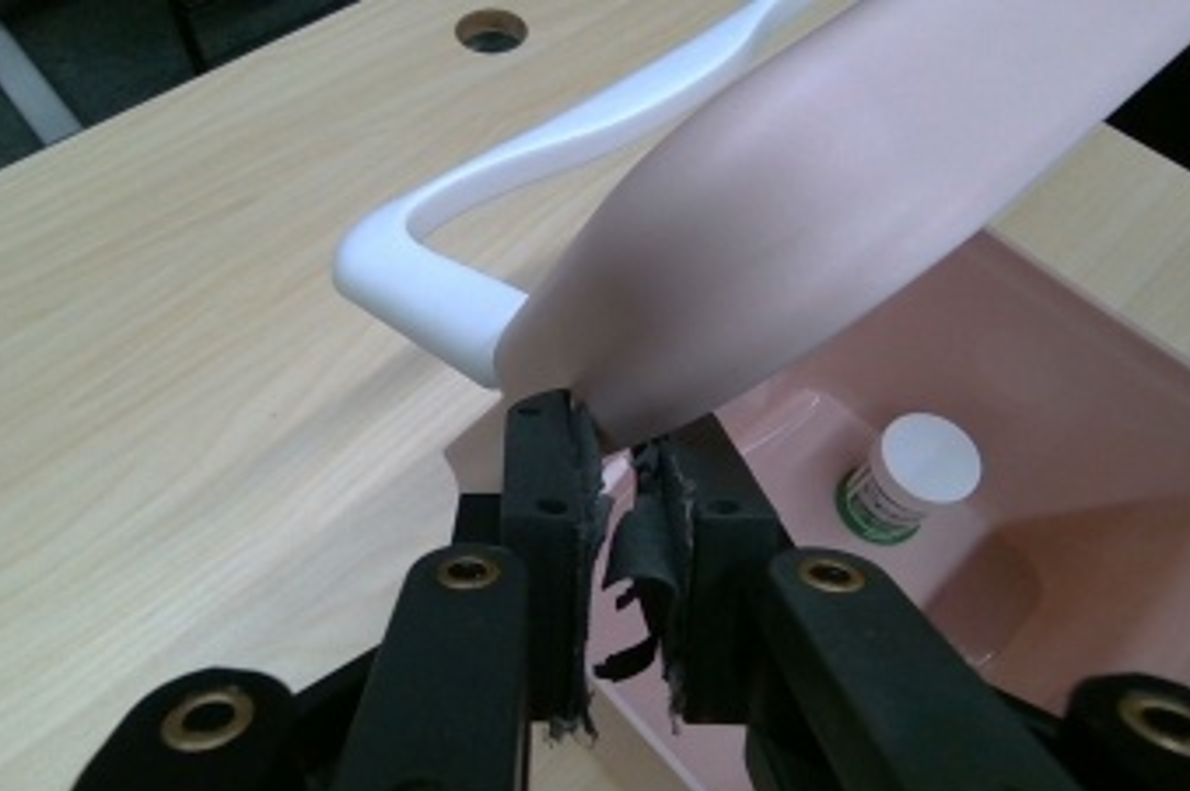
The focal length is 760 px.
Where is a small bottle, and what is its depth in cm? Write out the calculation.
Pixel: (915, 477)
Opposite edges: (855, 533), (957, 432)
Span in the image = √((957 − 855)² + (533 − 432)²) = 144 px
Physical span ≈ 6.3 cm
Depth = focal length × physical span ÷ span in the image = 760 × 6.3 ÷ 144 = 33.2 cm
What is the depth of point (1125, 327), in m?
0.25
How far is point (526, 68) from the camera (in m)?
0.50
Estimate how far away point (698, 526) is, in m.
0.08
